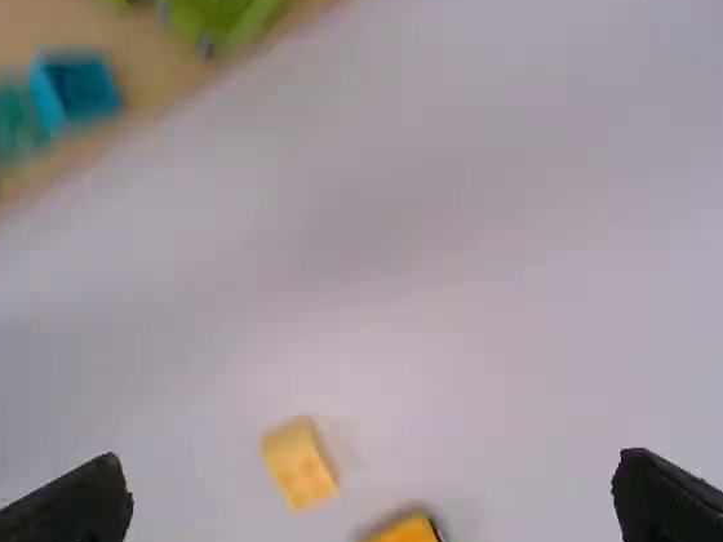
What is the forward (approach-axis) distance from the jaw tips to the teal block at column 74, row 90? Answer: 20.5 cm
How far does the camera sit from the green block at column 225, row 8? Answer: 25.7 cm
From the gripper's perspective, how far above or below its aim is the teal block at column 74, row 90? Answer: up: 5.5 cm
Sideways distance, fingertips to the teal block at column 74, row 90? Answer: left: 15.2 cm
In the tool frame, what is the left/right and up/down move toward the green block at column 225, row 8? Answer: left: 7.6 cm, then up: 9.3 cm
